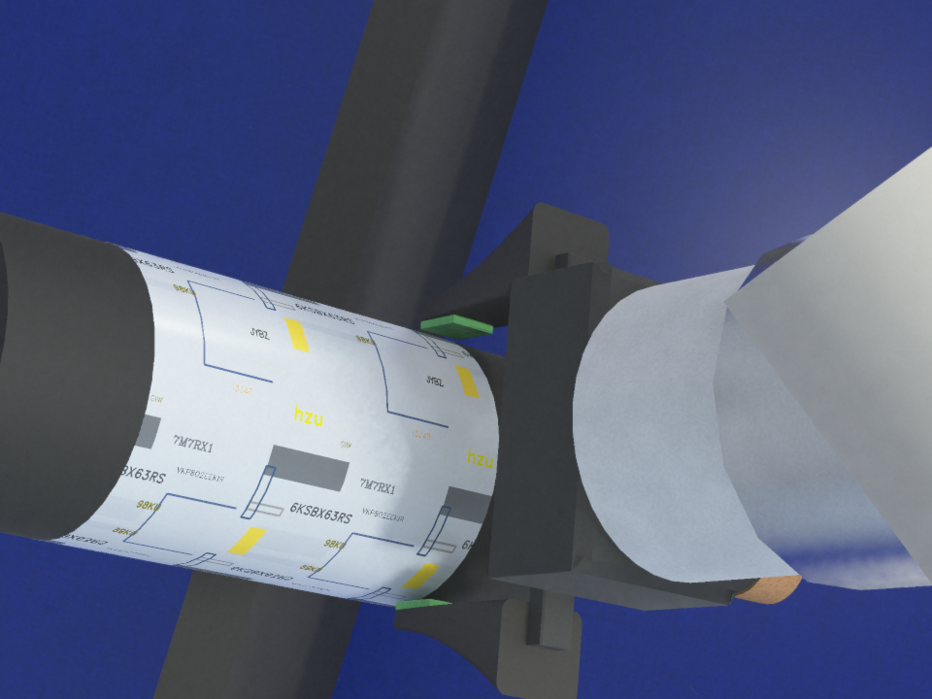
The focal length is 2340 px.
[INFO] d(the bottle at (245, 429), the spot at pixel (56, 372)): 54mm.
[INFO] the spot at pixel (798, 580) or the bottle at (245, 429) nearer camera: The bottle at (245, 429).
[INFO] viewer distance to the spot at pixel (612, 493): 545mm.
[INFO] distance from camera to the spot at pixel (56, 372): 539mm.
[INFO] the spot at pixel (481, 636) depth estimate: 594mm.
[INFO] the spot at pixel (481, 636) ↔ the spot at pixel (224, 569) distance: 68mm.
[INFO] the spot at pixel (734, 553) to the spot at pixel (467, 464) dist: 104mm.
